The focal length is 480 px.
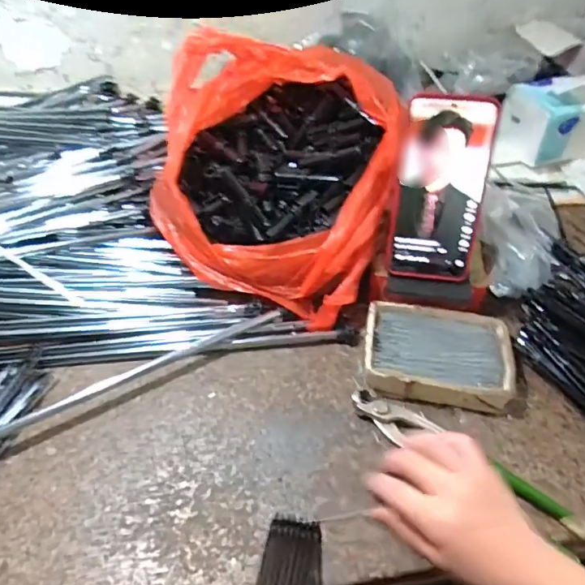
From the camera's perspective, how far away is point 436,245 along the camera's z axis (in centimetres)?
44.8

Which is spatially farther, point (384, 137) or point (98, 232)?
point (98, 232)

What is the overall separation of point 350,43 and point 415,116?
28.2 centimetres

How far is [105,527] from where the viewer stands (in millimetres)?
369

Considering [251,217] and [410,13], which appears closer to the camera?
[251,217]

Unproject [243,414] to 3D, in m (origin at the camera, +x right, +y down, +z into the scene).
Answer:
(-0.044, 0.111, 0.433)

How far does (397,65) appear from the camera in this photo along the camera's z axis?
0.612m

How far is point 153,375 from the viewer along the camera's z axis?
0.460 metres

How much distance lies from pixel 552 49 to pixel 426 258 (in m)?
0.474

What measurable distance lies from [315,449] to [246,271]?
0.586ft

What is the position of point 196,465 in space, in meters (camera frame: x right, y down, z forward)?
(-0.081, 0.146, 0.401)

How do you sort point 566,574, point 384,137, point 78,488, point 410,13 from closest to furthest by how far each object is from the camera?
point 566,574
point 78,488
point 384,137
point 410,13

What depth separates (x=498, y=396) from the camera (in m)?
0.416

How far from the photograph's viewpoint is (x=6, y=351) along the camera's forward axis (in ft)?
1.502

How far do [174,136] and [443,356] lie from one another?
0.338 metres

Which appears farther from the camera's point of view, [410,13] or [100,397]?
[410,13]

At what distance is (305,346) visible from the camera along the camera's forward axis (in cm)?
48.4

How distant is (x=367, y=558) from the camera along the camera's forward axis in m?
0.353

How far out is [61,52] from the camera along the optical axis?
0.649 m

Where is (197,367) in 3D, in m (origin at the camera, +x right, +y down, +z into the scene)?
(-0.093, 0.073, 0.468)

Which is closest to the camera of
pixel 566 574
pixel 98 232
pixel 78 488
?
pixel 566 574

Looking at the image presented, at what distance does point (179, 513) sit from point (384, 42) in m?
0.592

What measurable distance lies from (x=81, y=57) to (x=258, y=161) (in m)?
0.344
